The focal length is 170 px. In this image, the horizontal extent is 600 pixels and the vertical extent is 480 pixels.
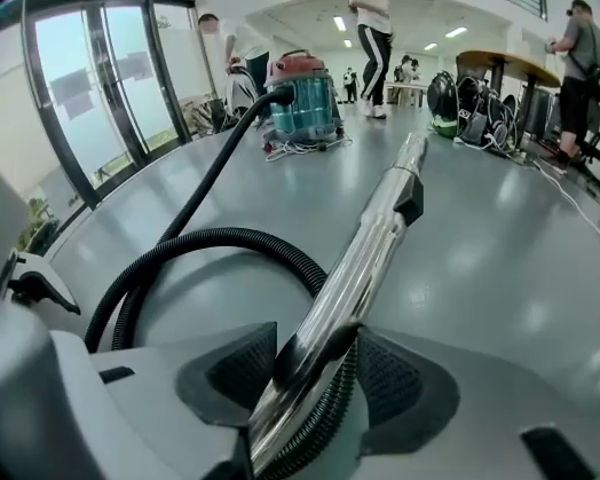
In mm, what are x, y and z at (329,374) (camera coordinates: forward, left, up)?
(82, -15, -77)

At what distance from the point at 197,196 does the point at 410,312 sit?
0.57 m

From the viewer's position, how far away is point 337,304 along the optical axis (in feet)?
0.31

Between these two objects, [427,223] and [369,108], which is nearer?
[427,223]

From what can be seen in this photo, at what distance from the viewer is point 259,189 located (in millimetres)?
549

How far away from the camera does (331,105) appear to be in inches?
29.10

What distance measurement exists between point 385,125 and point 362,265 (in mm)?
1453

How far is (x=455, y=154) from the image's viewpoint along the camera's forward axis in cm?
59.4

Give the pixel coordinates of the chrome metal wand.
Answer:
[372,231]

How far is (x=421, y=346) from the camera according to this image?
5.5 centimetres

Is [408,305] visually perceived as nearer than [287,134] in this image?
Yes

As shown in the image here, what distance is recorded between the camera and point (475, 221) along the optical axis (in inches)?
11.76

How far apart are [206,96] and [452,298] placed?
13.076ft

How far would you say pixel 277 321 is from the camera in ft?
0.79

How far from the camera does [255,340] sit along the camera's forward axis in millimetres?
77

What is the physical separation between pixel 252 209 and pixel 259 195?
7.4 cm

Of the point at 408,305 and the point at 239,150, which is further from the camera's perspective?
the point at 239,150

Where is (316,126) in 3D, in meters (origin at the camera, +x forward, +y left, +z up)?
(0.710, -0.068, 0.522)
